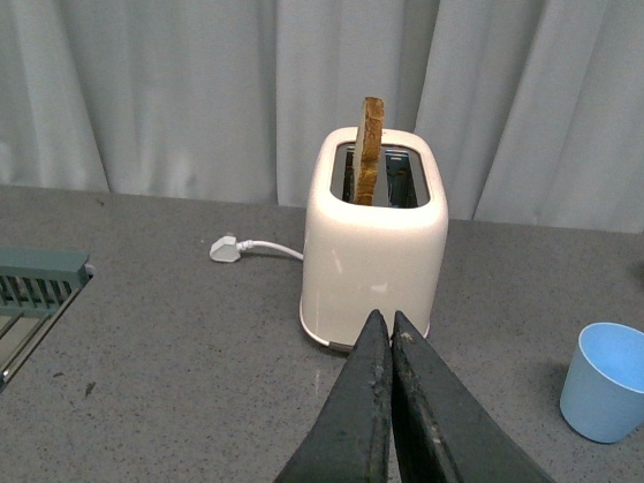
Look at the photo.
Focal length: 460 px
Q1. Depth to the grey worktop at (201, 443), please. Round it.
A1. 0.39 m.

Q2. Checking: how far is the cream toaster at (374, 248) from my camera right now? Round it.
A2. 0.39 m.

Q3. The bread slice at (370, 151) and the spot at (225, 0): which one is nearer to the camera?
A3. The bread slice at (370, 151).

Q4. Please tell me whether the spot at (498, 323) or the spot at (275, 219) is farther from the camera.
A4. The spot at (275, 219).

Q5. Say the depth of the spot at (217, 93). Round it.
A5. 0.65 m.

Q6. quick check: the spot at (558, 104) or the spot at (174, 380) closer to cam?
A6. The spot at (174, 380).

